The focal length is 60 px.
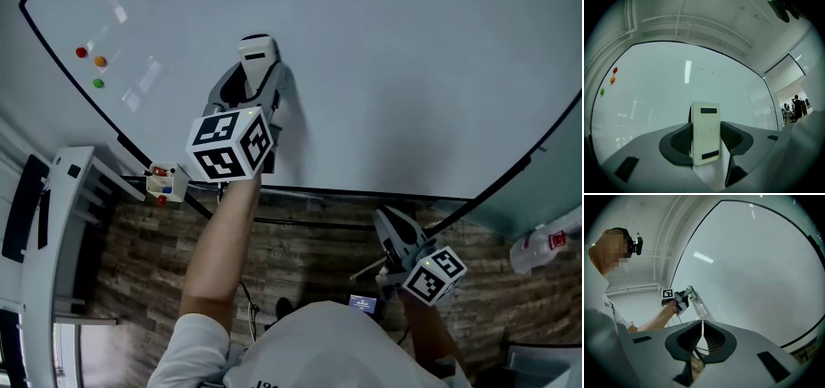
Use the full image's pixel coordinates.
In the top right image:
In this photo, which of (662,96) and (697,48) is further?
(697,48)

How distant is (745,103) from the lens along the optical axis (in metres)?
0.20

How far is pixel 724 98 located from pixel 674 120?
150 millimetres

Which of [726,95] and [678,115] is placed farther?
[726,95]

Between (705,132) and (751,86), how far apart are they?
333 millimetres

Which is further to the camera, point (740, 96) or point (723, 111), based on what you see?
point (740, 96)

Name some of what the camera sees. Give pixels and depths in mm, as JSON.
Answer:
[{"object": "whiteboard", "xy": [659, 98], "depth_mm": 115}, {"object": "eraser", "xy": [705, 132], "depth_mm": 86}]

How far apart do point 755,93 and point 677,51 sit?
450 millimetres

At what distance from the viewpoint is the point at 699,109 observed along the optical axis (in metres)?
0.10

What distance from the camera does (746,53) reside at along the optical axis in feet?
4.81

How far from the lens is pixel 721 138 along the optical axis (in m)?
0.09

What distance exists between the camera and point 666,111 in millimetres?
112

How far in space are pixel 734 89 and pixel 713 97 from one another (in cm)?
10.7

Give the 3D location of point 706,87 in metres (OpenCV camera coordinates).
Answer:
(0.003, -0.027, 0.169)

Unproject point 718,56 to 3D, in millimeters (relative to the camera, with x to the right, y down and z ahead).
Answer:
(74, -215, 273)

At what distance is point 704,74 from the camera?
0.19 metres

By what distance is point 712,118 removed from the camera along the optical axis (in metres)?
0.10

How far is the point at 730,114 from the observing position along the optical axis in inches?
6.18
